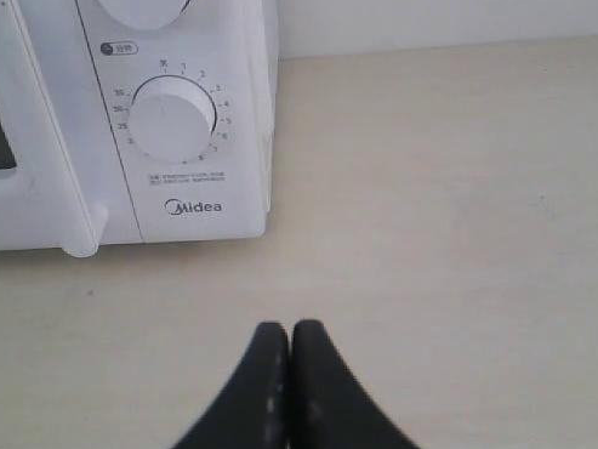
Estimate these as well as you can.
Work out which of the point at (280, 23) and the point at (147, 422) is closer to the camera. the point at (147, 422)
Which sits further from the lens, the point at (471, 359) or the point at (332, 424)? the point at (471, 359)
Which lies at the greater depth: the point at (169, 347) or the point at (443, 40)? the point at (443, 40)
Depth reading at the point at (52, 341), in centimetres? 35.4 centimetres
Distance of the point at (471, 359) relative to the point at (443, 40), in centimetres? 42.5 centimetres
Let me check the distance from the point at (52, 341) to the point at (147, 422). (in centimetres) 9.0 centimetres
